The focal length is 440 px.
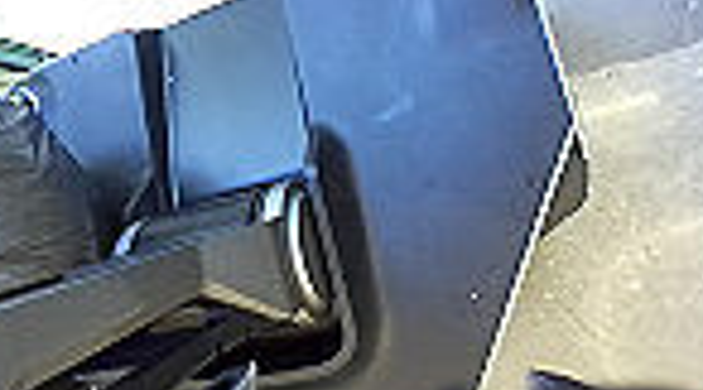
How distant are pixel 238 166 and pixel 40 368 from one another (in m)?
0.35

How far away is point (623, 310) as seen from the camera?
2.097 ft

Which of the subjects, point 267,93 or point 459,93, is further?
point 267,93

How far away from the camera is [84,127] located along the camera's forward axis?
0.53 meters

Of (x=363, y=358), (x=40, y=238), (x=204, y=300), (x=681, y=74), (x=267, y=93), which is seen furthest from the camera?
(x=681, y=74)

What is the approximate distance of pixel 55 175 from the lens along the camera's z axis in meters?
0.35

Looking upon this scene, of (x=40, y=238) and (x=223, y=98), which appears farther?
(x=223, y=98)

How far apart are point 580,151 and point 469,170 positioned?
0.300ft

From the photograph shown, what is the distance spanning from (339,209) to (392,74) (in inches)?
5.49

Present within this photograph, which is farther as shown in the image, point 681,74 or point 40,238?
point 681,74

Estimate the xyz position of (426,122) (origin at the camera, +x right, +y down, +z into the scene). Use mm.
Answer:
(69, -67, 406)

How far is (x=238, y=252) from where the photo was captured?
30.2 cm

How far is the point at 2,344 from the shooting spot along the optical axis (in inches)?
5.88

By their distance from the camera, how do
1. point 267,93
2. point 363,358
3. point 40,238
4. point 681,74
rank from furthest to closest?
point 681,74 > point 267,93 > point 363,358 > point 40,238

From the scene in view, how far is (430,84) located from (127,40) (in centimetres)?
39.6

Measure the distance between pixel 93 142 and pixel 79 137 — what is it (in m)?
0.02

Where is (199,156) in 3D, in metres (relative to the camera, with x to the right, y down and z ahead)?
(-0.183, -0.047, 0.515)

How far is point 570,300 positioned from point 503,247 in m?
0.35

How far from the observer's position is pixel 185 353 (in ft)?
0.82

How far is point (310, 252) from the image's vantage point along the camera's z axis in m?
0.36

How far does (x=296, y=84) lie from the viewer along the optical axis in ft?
1.57

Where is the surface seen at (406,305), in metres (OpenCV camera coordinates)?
(0.049, 0.099, 0.394)

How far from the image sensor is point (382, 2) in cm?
42.3
